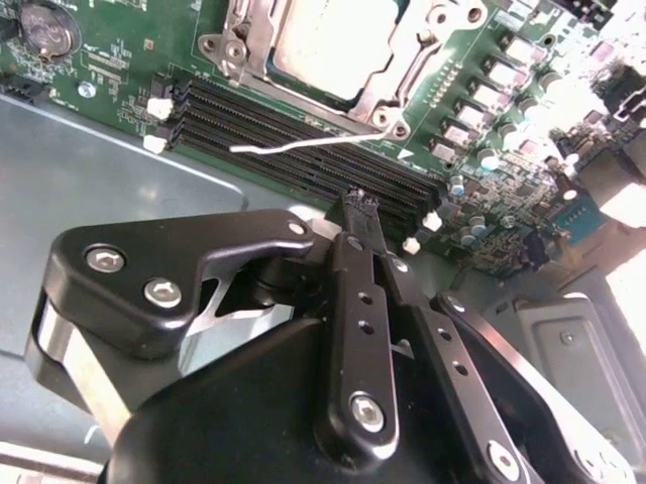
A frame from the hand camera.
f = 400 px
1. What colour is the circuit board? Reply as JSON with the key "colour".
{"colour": "green"}
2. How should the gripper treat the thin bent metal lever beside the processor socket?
Move it gently along its natural swing so that it doesn't bend or scrape the board.
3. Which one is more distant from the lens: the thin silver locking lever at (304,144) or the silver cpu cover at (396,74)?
The thin silver locking lever
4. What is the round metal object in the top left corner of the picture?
A coin cell battery
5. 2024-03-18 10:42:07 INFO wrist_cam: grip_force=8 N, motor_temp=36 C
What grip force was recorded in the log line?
The recorded grip force was 8 N.
